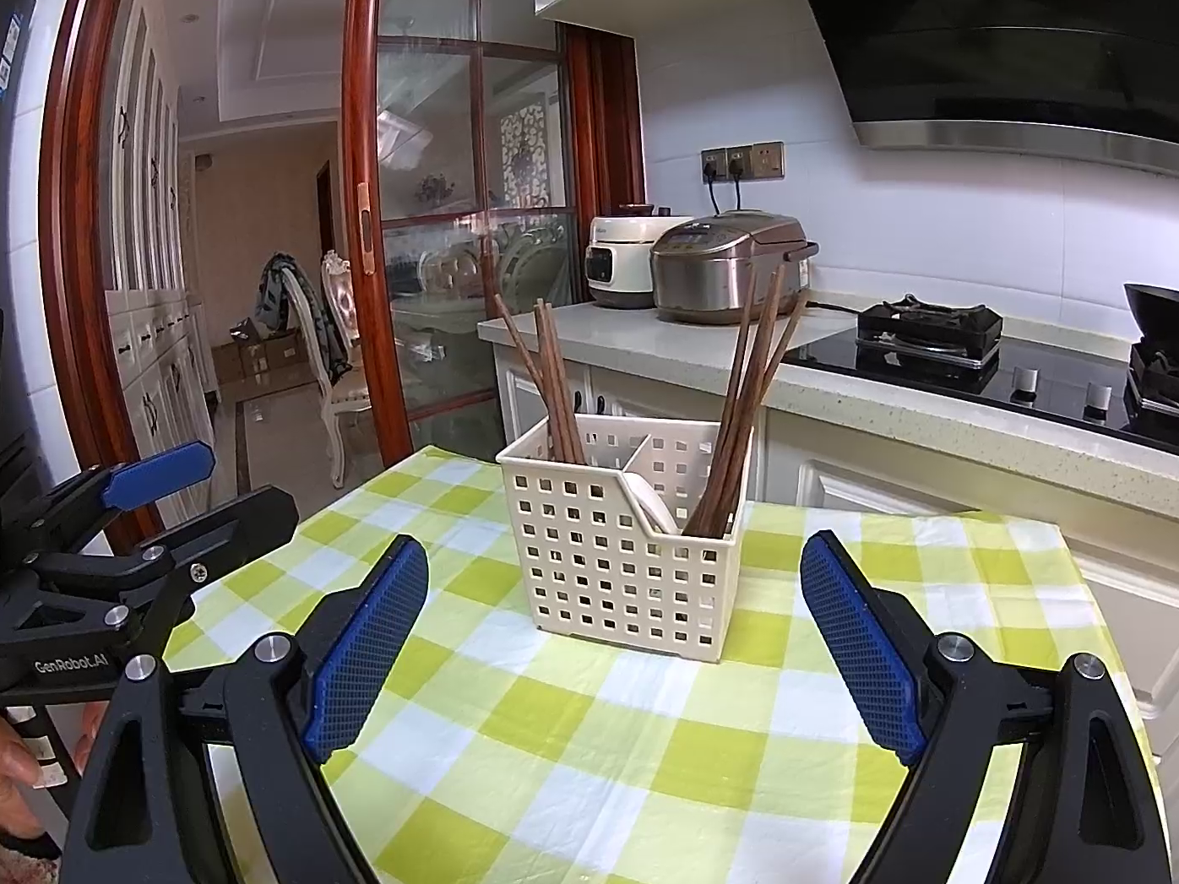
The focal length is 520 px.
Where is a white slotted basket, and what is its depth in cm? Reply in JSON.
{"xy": [600, 575], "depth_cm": 32.2}
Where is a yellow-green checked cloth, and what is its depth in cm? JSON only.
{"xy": [529, 784], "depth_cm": 23.5}
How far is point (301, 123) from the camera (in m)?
3.725
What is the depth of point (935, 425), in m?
0.470
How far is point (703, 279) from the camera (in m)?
0.941
